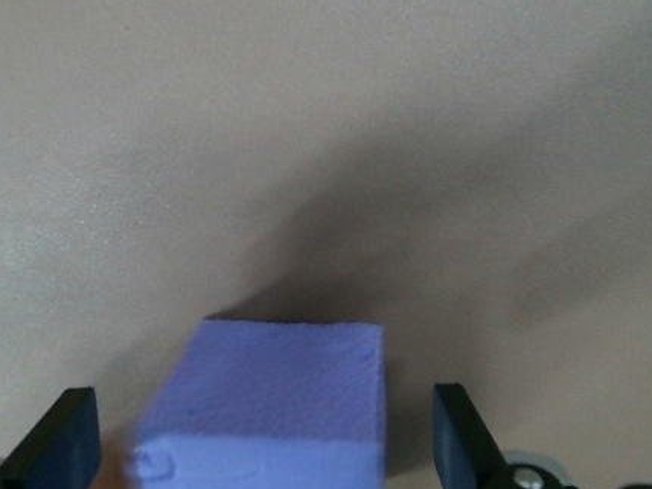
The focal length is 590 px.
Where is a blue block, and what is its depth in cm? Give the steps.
Pixel: (261, 445)
Edges: (137, 431), (384, 431)
Apparent size = 384 - 137 = 247 px
Real size ≈ 5.6 cm
Depth = focal length · real size / apparent size = 590 · 5.6 / 247 = 13.4 cm
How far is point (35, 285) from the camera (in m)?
0.20
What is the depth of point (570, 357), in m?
0.19
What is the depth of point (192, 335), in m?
0.18
